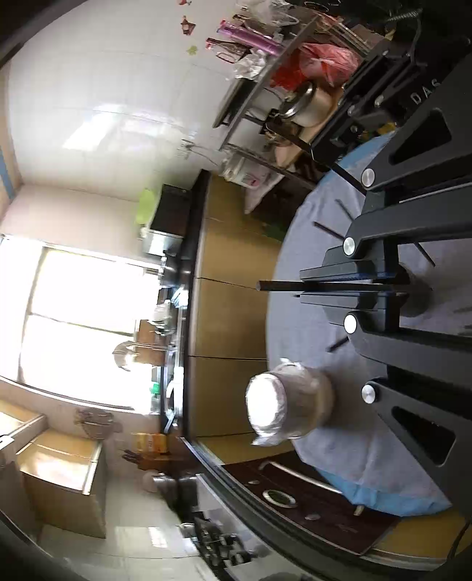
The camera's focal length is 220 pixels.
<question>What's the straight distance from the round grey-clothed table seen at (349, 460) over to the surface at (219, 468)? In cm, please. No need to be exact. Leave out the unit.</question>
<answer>46</answer>
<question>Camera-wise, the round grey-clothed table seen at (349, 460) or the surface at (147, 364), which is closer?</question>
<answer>round grey-clothed table seen at (349, 460)</answer>
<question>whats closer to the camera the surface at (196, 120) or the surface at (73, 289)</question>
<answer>surface at (196, 120)</answer>
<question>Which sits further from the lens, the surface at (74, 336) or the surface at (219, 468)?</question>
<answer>surface at (74, 336)</answer>
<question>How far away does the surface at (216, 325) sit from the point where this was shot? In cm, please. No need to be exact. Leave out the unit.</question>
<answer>116</answer>
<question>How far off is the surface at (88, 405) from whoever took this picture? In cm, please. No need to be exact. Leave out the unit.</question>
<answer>109</answer>
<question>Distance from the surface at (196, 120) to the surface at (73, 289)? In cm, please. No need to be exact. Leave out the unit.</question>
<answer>148</answer>
